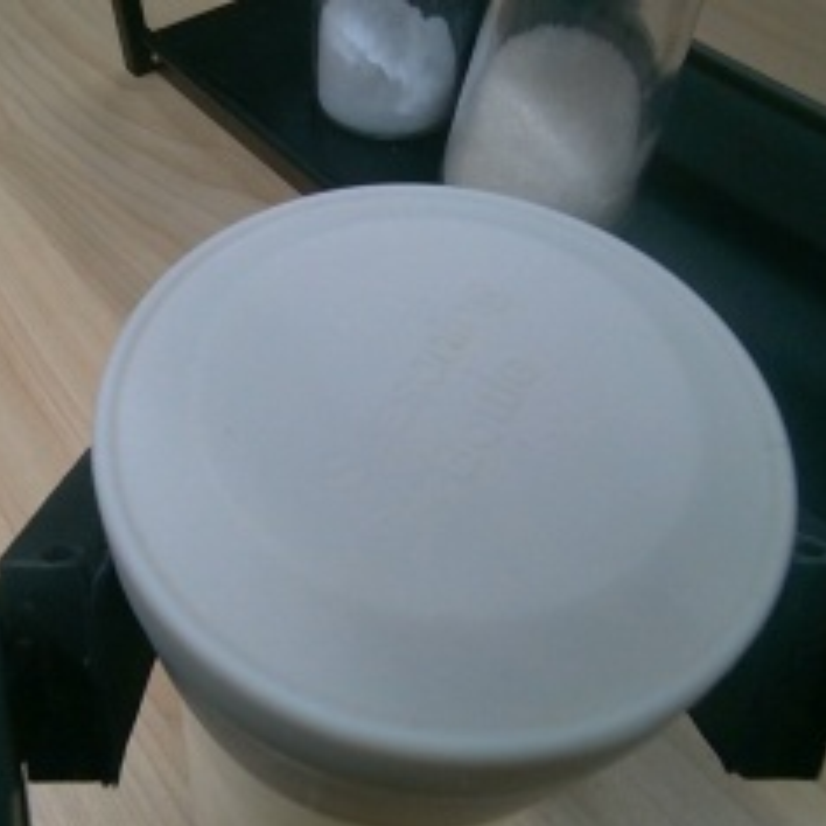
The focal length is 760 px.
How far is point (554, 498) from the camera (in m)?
0.068
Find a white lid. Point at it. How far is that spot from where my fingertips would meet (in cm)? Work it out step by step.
Where the fingertips would meet: at (377, 465), depth ≈ 11.2 cm
White lid: at (446, 467), depth ≈ 7.0 cm
Ahead = object depth − fingertip depth = 7.0 − 11.2 = -4.2 cm
Right of the fingertips ≈ 0.3 cm
Down from the fingertips ≈ -0.2 cm
Distance = √(ahead² + right² + down²) = √((-4.2)² + 0.3² + (-0.2)²) = 4.2 cm
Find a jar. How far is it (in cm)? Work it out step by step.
Location: (572, 68)
Edge pixels: (469, 64), (661, 116)
Size in pixels = √((661 − 469)² + (116 − 64)²) = 199 px
Physical size ≈ 5.7 cm
Depth = focal length × physical size / size in pixels = 760 × 5.7 / 199 = 21.8 cm
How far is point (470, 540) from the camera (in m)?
0.066
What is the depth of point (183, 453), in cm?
7.0
